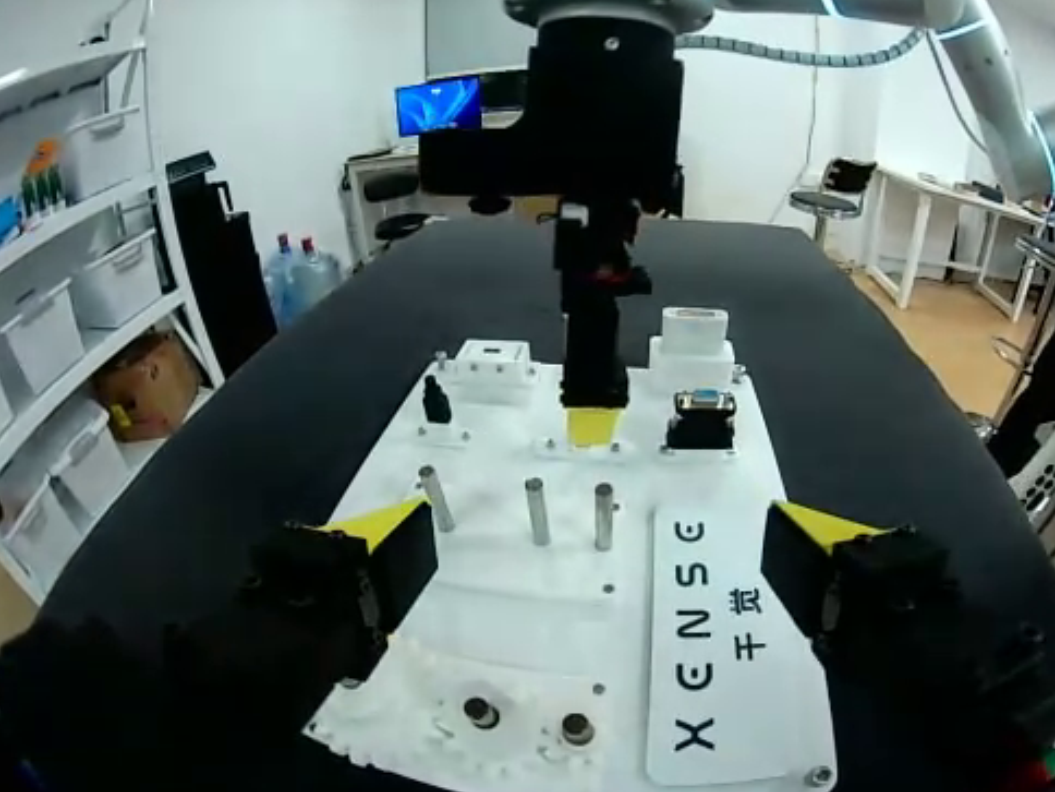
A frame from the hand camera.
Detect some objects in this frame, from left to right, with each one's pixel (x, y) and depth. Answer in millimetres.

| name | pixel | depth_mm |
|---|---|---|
| black stool | [397, 193] | 2104 |
| silver metal peg | [428, 478] | 196 |
| computer monitor | [445, 103] | 2730 |
| silver metal peg | [535, 494] | 190 |
| silver metal peg | [604, 496] | 192 |
| white socket block | [672, 372] | 320 |
| white socket block | [685, 330] | 310 |
| black stool | [844, 182] | 1909 |

